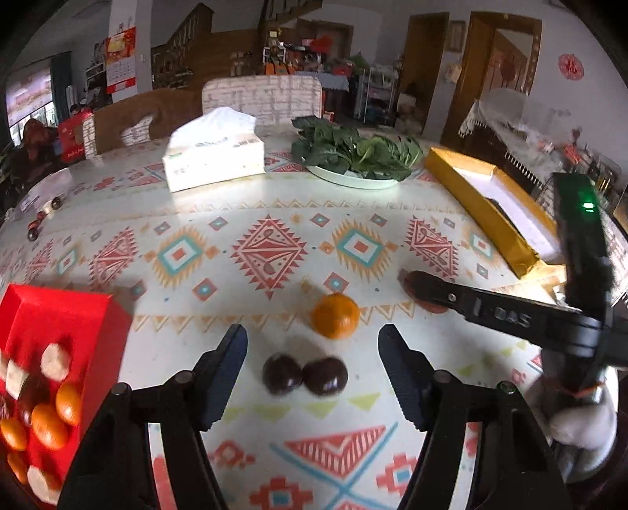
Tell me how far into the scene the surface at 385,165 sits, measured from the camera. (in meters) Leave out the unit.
0.29

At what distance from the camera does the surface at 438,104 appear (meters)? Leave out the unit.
2.15

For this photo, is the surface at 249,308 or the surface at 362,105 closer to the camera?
surface at 249,308

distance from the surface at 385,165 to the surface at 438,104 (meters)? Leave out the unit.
2.95

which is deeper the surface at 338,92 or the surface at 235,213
surface at 338,92

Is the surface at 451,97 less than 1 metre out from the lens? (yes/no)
No

